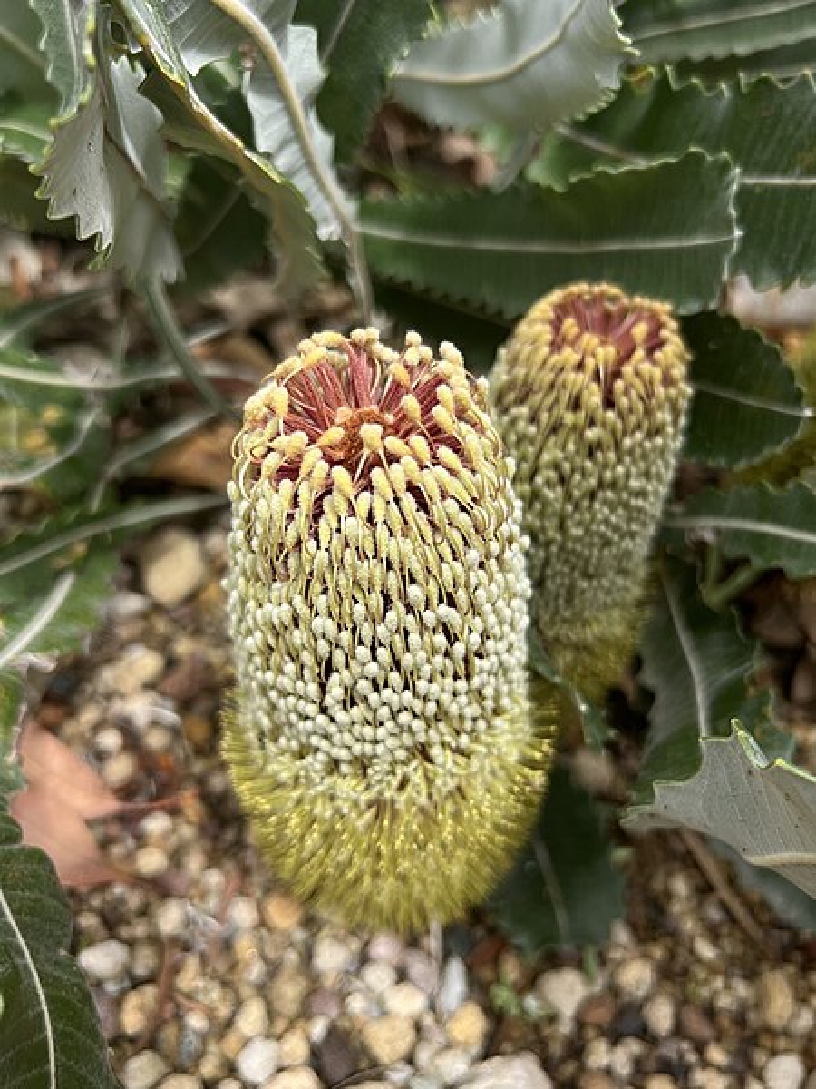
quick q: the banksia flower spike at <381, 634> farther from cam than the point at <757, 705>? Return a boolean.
false

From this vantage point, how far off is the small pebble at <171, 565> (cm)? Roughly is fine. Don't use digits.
fifty-five centimetres

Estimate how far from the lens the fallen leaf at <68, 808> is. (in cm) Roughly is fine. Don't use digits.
forty-nine centimetres

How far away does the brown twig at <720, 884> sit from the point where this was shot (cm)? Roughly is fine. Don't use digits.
fifty centimetres

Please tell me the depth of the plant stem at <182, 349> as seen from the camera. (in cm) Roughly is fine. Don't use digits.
fifty-two centimetres

